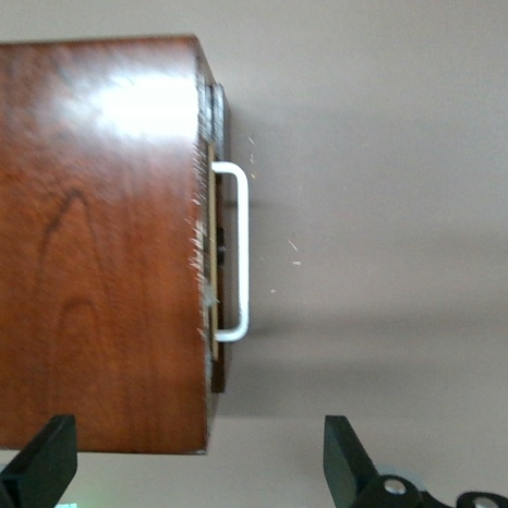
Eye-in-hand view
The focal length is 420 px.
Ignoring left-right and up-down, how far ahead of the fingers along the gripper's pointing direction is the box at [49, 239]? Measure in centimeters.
18.6 cm
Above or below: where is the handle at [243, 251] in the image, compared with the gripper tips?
above
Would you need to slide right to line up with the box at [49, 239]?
no
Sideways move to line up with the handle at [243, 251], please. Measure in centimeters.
right by 2.4 cm
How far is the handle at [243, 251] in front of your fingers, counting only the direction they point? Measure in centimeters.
23.1 cm
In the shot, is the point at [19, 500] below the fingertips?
yes
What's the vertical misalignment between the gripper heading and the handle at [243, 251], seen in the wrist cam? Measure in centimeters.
up by 5.6 cm
